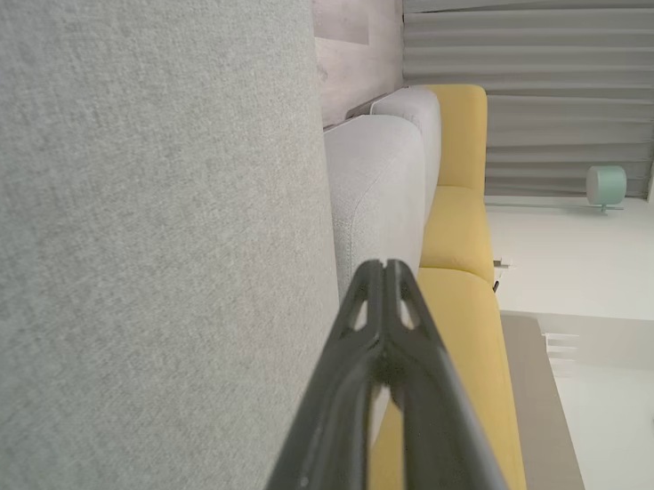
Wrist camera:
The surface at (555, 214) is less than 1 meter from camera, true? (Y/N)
N
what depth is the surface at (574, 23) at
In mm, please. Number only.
2955
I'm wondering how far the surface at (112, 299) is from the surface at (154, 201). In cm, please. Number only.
3.7
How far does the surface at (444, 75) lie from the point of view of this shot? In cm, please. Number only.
334.7
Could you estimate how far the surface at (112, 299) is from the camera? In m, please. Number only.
0.145
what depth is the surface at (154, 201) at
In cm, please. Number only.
16.0
